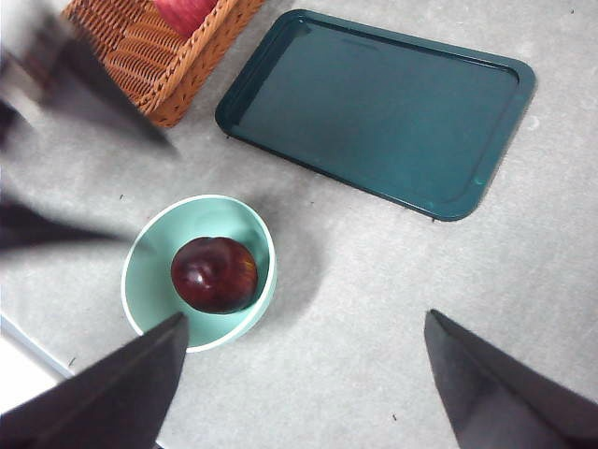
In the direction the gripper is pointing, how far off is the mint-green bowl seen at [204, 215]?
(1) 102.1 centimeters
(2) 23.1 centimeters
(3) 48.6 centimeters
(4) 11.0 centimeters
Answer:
2
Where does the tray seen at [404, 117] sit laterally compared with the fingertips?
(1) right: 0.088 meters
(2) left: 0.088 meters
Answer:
1
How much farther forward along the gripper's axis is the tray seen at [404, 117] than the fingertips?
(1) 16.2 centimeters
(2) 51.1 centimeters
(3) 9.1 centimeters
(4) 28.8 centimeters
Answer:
4
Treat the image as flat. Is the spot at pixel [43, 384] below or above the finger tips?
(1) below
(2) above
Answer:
1
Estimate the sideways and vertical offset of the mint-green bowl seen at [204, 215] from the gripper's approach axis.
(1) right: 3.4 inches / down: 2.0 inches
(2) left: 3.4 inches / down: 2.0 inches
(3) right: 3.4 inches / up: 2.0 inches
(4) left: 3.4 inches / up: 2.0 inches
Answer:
2
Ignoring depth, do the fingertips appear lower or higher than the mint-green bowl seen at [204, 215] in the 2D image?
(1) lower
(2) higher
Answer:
1
